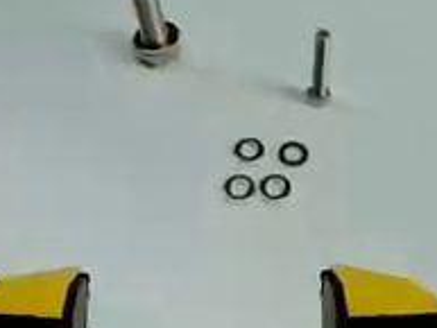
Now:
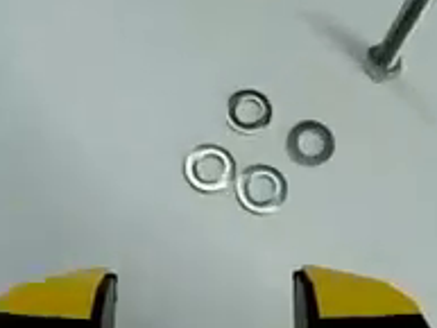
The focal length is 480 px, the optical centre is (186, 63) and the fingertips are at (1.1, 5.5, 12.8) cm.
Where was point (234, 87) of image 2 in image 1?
[233, 141]
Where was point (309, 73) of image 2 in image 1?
[274, 117]
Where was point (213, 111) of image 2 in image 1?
[227, 158]
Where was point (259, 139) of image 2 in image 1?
[261, 162]
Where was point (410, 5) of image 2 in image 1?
[319, 53]
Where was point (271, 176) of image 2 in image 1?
[277, 179]
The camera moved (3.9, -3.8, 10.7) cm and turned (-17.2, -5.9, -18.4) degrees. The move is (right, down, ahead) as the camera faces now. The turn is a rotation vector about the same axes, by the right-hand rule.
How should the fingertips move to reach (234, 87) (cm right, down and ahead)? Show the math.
Same point in image 1: (233, 141)
Lens distortion: small
Corrected for the turn = (233, 141) rotated by (17.2, 5.9, 18.4) degrees = (278, 17)
Shift in y = 17 - 87 = -70 px
Pixels from centre = 17 - 63 = -46 px
Depth = (focal length × move down - pixels from centre × move ahead) / shift = (480 × (-3.8) - (-46) × 10.7) / (-70) = (-1824 - (-492.2)) / (-70) = -1331.8 / (-70) = 19.0 cm
Right of the camera = (x - centre x) × depth / focal length = (234 - 186) × 19.0 / 480 = 1.9 cm
Down from the camera = (y - centre y) × depth / focal length = (87 - 63) × 19.0 / 480 = 0.9 cm
From the fingertips = (right, down, depth) - fingertips = (1.9, 0.9, 19.0) - (1.1, 5.5, 12.8) = (0.8, -4.6, 6.2) cm
Is that point where the fingertips would close? no
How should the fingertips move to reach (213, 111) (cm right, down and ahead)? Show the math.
Same point in image 1: (227, 158)
Lens distortion: small
Corrected for the turn = (227, 158) rotated by (17.2, 5.9, 18.4) degrees = (267, 31)
Shift in y = 31 - 111 = -80 px
Pixels from centre = 31 - 63 = -32 px
Depth = (focal length × move down - pixels from centre × move ahead) / shift = (480 × (-3.8) - (-32) × 10.7) / (-80) = (-1824 - (-342.4)) / (-80) = -1481.6 / (-80) = 18.5 cm
Right of the camera = (x - centre x) × depth / focal length = (213 - 186) × 18.5 / 480 = 1.0 cm
Down from the camera = (y - centre y) × depth / focal length = (111 - 63) × 18.5 / 480 = 1.9 cm
From the fingertips = (right, down, depth) - fingertips = (1.0, 1.9, 18.5) - (1.1, 5.5, 12.8) = (-0.1, -3.6, 5.7) cm
Is that point where the fingertips would close? no
